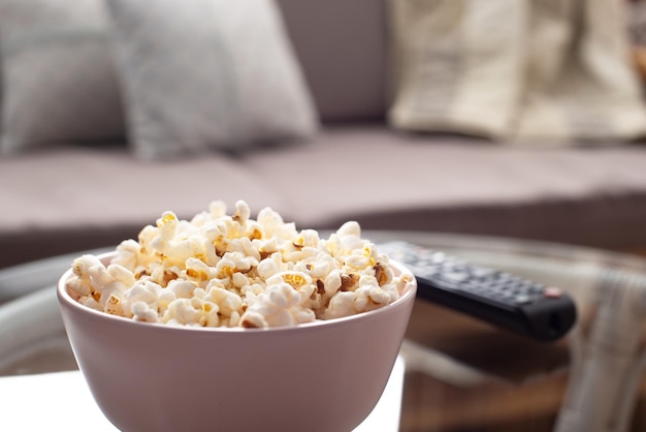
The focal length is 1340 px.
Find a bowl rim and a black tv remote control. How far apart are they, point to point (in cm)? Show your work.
Bowl rim: at (195, 329), depth ~ 51.4 cm
Black tv remote control: at (486, 291), depth ~ 74.6 cm
Difference across the image ~ 14.0 cm
Depth difference = 74.6 - 51.4 = 23.2 cm
Distance = sqrt(difference across the image**2 + depth difference**2) = sqrt(14.0**2 + 23.2**2) = 27.1 cm
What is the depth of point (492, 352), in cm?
76.5
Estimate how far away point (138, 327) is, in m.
0.520
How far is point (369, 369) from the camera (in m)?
0.555
